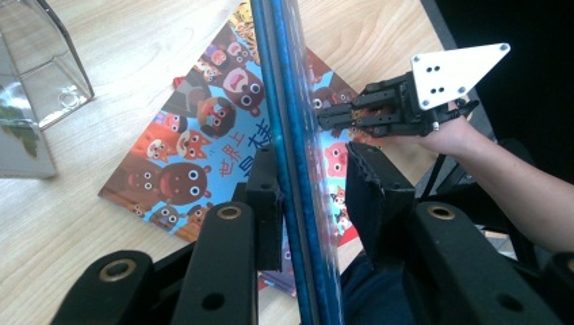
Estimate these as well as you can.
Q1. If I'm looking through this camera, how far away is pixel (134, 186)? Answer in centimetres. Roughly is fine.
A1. about 27 cm

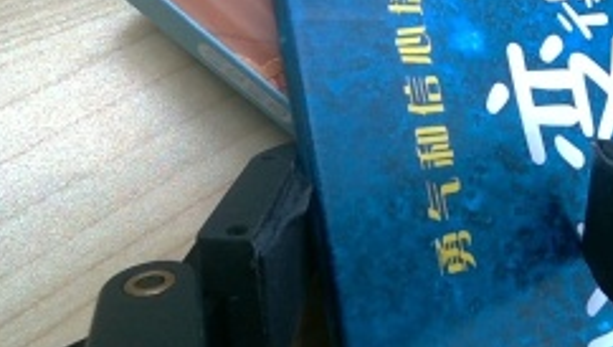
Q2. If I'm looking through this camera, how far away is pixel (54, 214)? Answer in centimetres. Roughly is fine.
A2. about 10 cm

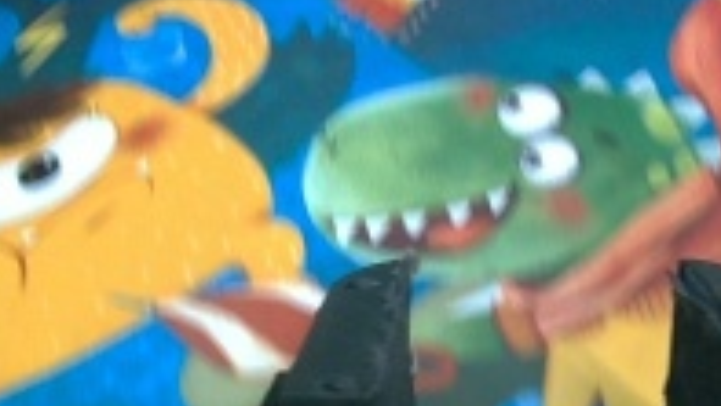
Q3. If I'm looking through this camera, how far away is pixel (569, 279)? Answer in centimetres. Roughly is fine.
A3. about 13 cm

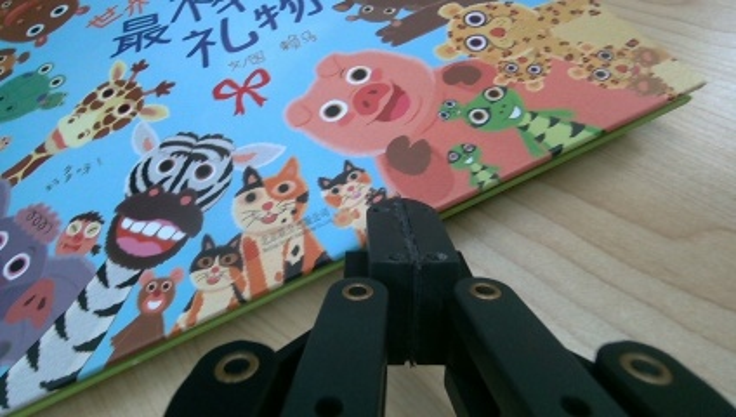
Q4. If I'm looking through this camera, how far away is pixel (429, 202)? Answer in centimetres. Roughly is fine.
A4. about 10 cm

